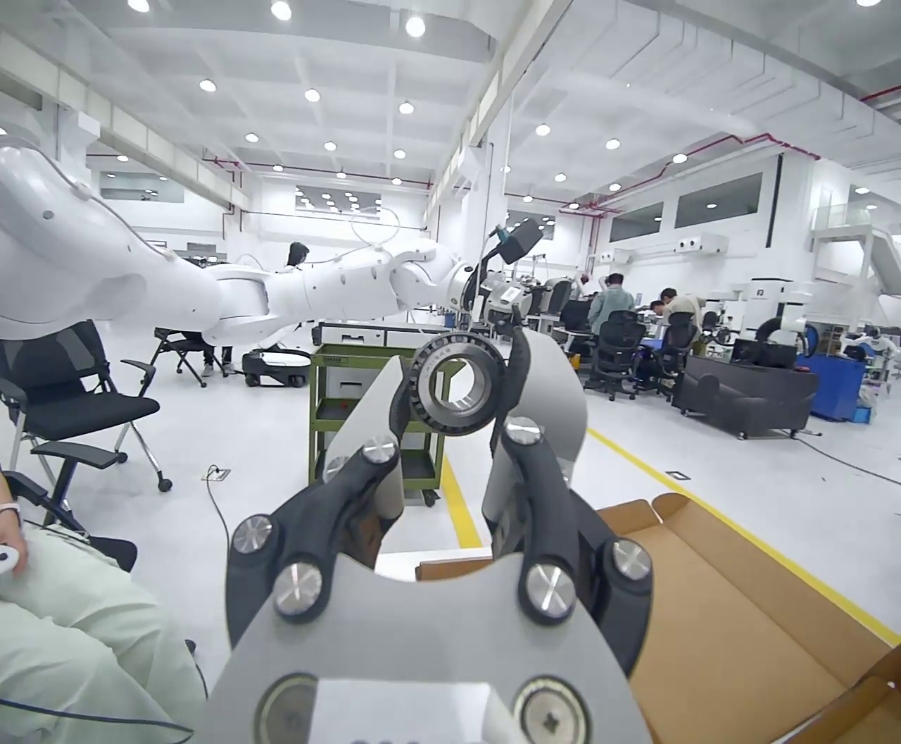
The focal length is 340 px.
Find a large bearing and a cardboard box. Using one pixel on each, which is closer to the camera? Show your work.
Large bearing: pixel (458, 344), depth ~ 12.2 cm
Cardboard box: pixel (746, 652), depth ~ 34.1 cm
Depths: 12.2 < 34.1
Answer: large bearing
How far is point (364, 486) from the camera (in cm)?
7.9
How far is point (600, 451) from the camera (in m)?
2.430
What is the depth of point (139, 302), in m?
0.343
